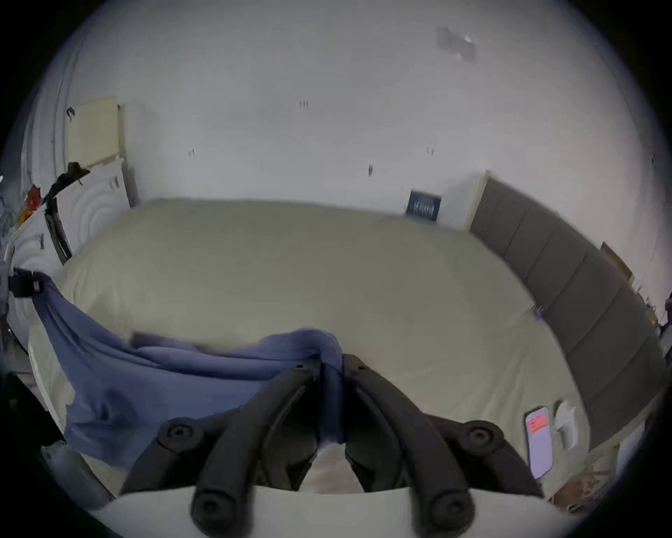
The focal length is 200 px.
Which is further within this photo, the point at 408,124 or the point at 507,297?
the point at 408,124

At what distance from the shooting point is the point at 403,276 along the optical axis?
0.529m

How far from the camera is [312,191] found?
3.036 ft

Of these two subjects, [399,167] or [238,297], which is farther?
[399,167]

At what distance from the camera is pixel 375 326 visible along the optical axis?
1.272 feet

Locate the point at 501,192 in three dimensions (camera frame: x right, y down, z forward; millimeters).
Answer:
(734, -340, 640)

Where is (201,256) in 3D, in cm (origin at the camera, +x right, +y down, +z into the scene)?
(-39.6, -3.9, 50.0)

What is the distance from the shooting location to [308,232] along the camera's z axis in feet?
2.228

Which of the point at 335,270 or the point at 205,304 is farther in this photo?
the point at 335,270

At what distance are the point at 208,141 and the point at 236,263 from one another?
0.800 metres

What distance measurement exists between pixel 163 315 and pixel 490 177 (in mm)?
1349

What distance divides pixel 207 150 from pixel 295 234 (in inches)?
29.51

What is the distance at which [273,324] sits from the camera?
14.28 inches

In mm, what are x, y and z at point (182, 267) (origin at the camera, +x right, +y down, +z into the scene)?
(-428, -5, 447)

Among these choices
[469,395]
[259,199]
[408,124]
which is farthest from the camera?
[259,199]

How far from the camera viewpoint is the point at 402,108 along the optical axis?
0.662 metres

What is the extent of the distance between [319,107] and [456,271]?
2.836 feet

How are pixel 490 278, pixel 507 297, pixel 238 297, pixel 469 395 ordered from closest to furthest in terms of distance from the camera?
pixel 469 395, pixel 238 297, pixel 507 297, pixel 490 278

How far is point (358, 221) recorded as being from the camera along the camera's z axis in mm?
809

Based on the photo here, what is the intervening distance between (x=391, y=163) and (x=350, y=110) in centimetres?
31.2

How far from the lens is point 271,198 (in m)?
0.946

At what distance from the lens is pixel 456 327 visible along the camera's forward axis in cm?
39.0

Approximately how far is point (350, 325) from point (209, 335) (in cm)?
27.9
